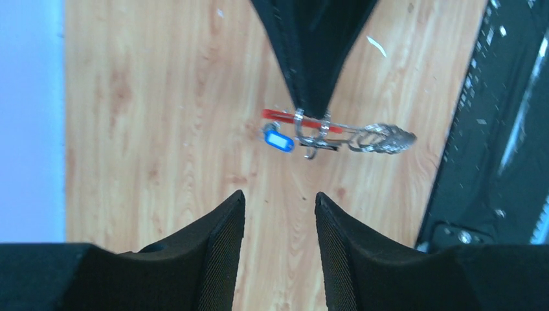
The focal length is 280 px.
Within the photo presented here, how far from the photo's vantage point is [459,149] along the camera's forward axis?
0.355 meters

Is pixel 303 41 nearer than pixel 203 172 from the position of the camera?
Yes

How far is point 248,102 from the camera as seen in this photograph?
44.1 centimetres

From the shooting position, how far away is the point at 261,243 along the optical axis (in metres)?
0.475

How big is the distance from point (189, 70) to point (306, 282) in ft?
1.321

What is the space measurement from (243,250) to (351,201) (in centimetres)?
20.9

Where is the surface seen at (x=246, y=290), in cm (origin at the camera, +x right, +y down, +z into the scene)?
(-5.9, 23.7, 50.0)

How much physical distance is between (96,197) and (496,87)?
72.0cm

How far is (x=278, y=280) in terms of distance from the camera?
47.5 centimetres

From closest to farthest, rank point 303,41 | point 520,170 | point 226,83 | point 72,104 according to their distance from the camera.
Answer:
1. point 303,41
2. point 520,170
3. point 226,83
4. point 72,104

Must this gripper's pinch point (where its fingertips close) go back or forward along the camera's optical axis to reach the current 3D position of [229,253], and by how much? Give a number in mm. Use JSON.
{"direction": "back", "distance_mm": 45}

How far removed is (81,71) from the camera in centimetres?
55.0

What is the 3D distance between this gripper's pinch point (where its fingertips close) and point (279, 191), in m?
0.301

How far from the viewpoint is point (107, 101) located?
0.540 metres

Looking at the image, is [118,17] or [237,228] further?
[118,17]

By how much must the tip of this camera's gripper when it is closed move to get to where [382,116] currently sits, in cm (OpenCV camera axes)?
(14.1, -7.6, 23.0)

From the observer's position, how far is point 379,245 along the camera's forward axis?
0.247 feet

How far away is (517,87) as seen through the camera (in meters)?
0.324

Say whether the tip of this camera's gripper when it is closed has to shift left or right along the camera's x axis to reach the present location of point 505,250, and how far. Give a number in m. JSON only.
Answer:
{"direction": "right", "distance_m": 0.028}

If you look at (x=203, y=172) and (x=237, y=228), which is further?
(x=203, y=172)

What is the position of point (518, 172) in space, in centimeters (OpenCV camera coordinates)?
(29.0, 1.7, 33.5)

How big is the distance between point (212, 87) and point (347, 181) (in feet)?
0.861

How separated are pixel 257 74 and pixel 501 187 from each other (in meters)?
0.361

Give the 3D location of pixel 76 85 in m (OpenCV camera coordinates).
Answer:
(-0.413, -0.147, 0.561)

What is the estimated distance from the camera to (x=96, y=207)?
23.50 inches

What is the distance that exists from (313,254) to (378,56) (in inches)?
12.20

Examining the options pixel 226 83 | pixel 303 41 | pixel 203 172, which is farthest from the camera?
pixel 203 172
